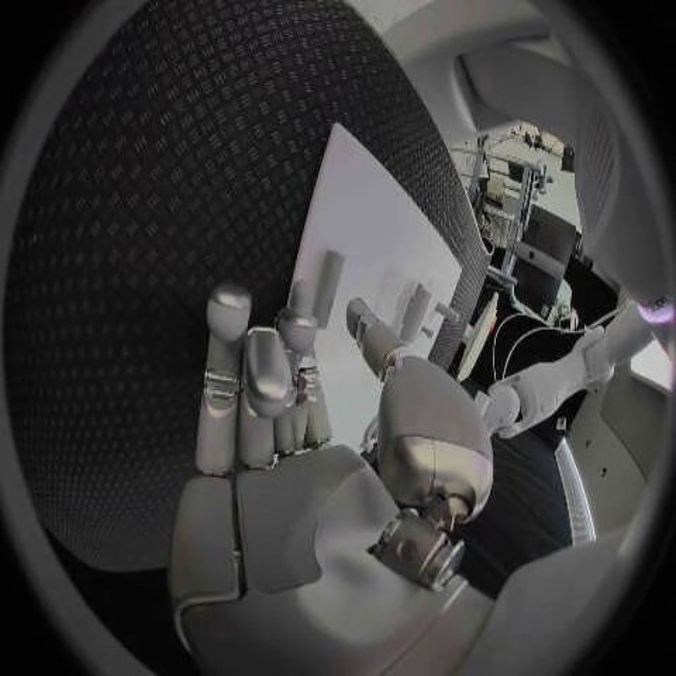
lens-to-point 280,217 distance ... 11.5 cm
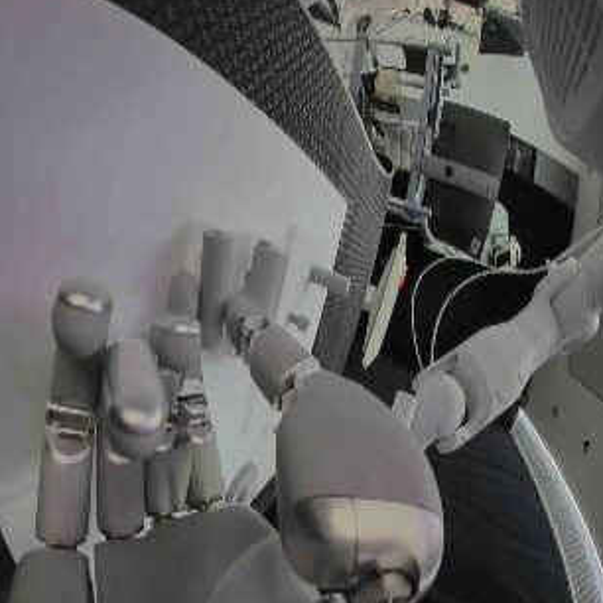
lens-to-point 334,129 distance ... 28.2 cm
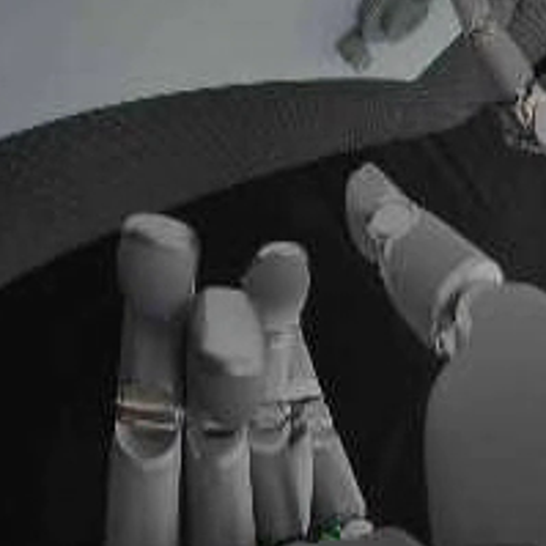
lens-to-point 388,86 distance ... 36.4 cm
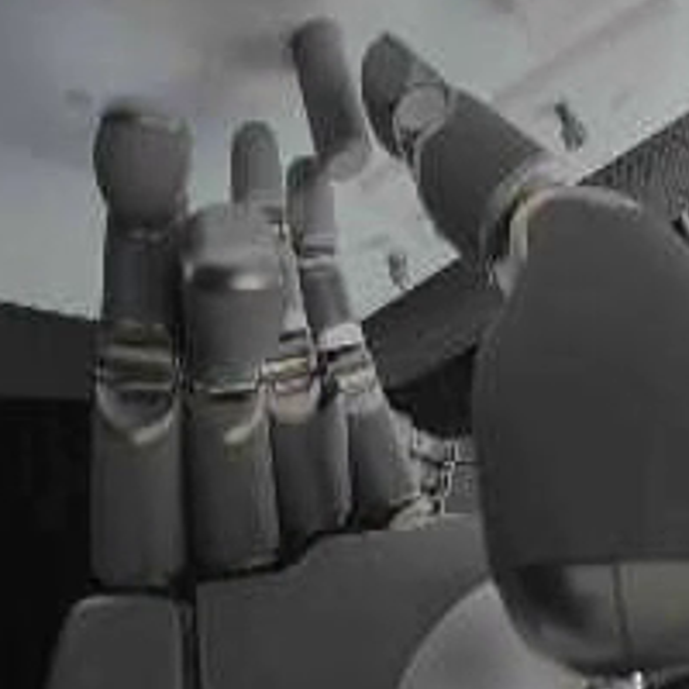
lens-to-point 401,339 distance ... 54.6 cm
